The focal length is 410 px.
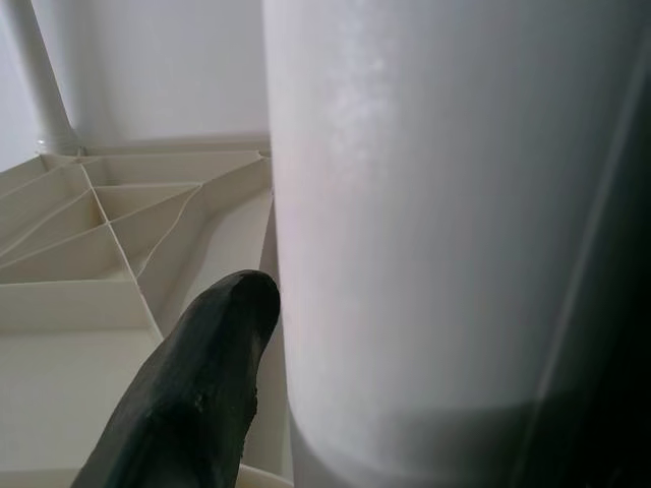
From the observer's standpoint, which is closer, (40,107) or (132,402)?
(132,402)

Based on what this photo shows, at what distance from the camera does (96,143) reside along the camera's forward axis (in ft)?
1.599

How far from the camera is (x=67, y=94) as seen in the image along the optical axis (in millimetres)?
464

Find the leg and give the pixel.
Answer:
(437,203)

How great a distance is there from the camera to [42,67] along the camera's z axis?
44.8cm

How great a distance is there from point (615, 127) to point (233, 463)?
0.070m

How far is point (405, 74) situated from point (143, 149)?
50.2cm

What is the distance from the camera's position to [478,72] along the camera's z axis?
0.049 metres

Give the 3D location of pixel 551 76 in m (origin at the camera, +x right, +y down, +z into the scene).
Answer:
(0.027, -0.019, 0.049)

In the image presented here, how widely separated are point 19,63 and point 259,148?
26.4 cm

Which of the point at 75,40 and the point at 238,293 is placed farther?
the point at 75,40

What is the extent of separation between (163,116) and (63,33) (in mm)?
124

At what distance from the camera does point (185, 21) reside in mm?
442

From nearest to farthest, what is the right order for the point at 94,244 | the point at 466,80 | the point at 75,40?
the point at 466,80, the point at 94,244, the point at 75,40

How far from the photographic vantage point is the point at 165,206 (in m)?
0.308

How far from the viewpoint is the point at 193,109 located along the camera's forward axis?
47.9cm

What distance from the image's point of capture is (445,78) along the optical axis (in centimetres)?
5.1

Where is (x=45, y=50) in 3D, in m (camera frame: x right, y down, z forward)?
(-0.300, -0.201, 0.443)
